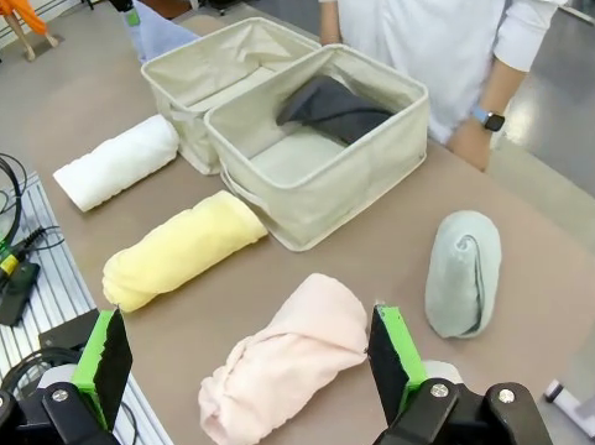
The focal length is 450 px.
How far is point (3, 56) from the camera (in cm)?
365.6
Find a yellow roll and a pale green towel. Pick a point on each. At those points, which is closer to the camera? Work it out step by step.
Yellow roll: at (204, 234), depth ≈ 59.6 cm
Pale green towel: at (468, 252), depth ≈ 36.4 cm
Depths: 36.4 < 59.6
Closer to the camera: pale green towel
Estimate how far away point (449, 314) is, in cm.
46.6
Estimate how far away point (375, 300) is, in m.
0.56
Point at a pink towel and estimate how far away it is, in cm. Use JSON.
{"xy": [314, 339], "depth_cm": 45.8}
